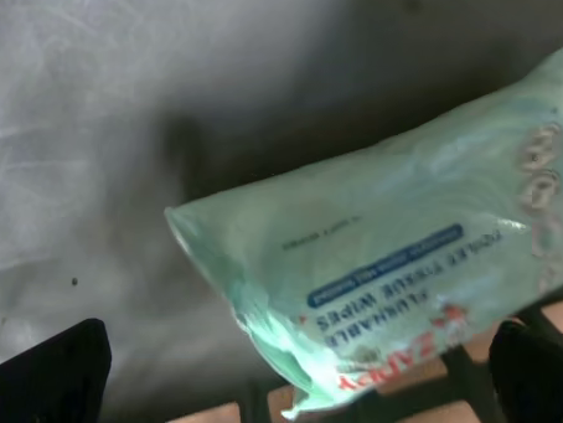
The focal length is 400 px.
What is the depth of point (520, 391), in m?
0.084
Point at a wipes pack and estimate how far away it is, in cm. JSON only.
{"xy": [393, 238], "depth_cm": 10.8}
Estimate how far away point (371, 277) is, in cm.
10.8
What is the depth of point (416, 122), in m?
0.127
